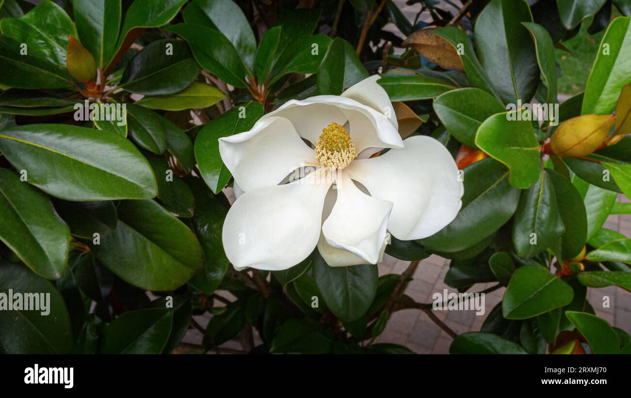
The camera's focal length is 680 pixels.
Query: Estimate, in the real 3D scene, the distance from the glossy green leaf @ (208, 237) to the dark green leaf @ (150, 247).
Result: They're about 58 mm apart.
Query: What's the actual width across the dark green leaf @ (150, 247)?
Result: Just about 77 mm.
Query: Please tell me whether the glossy green leaf @ (208, 237) or the curved white petal @ (340, 114) is farther from the camera.
Result: My answer is the glossy green leaf.
